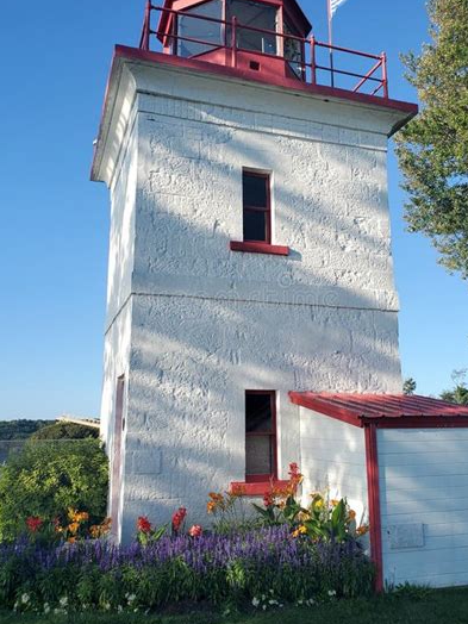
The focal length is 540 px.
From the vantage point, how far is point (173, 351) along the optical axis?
8.08 meters

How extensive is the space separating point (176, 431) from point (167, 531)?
1317 millimetres

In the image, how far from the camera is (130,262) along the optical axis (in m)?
8.39

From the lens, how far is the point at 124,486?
7.44 meters

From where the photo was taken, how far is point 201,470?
7831mm

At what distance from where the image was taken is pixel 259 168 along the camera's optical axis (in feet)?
30.2

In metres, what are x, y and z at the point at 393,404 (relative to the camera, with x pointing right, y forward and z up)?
(2.30, 7.82, -1.33)

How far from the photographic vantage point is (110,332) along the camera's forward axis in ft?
36.1

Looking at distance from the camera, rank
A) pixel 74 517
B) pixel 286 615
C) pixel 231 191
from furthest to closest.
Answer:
pixel 231 191
pixel 74 517
pixel 286 615

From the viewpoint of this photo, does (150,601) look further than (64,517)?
No

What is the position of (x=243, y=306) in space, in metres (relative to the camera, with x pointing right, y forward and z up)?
(0.15, 8.56, 0.09)

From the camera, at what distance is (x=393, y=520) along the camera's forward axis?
6682mm

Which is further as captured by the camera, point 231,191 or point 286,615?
point 231,191

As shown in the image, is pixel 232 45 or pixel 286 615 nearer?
pixel 286 615

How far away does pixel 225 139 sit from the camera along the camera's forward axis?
9034 millimetres

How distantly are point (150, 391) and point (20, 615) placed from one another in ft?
10.2

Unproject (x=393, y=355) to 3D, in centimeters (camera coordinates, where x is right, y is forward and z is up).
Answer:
(278, 940, -75)

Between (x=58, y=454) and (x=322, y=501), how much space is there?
4580 millimetres

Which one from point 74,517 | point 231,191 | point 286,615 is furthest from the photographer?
point 231,191

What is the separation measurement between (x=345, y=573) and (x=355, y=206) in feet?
19.8

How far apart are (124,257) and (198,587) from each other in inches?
206

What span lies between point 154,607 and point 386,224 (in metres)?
7.23

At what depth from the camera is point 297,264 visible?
9070 millimetres
